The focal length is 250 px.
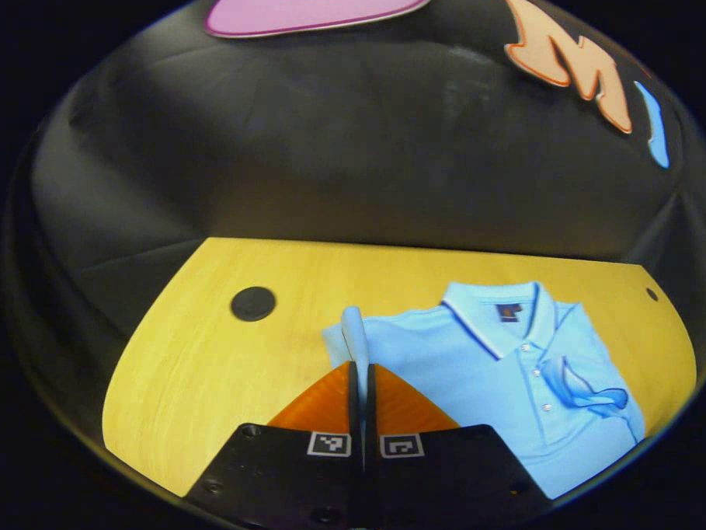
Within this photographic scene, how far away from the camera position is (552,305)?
230 millimetres

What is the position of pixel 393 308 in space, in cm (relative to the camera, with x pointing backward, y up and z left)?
(-24.0, -4.9, -4.0)

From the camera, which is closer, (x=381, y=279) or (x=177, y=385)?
(x=177, y=385)

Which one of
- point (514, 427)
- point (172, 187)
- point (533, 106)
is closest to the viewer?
point (514, 427)

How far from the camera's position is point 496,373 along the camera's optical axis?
17.6 centimetres

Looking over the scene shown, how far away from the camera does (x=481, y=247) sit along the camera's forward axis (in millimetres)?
325

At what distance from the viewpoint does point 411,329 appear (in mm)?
221

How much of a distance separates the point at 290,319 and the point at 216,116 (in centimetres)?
28.2

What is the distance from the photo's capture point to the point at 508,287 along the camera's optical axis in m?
0.260

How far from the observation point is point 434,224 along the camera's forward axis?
31.0 cm

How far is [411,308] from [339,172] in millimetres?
190

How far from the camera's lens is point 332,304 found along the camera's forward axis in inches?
9.48

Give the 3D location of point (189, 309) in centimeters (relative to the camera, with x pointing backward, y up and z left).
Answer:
(-21.8, -5.3, 17.4)

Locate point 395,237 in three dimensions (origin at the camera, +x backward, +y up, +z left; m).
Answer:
(-0.327, 0.042, -0.057)

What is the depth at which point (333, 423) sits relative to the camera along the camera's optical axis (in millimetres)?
78

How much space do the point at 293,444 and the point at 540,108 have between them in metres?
0.393

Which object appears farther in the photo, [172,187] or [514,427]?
[172,187]

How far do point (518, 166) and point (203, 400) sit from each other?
43.0 cm

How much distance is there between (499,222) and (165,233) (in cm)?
49.7

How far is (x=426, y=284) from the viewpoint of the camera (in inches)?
10.69

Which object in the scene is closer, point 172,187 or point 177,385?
point 177,385

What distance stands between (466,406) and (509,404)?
4.2 cm

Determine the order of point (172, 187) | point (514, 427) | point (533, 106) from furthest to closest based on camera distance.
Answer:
point (172, 187) → point (533, 106) → point (514, 427)
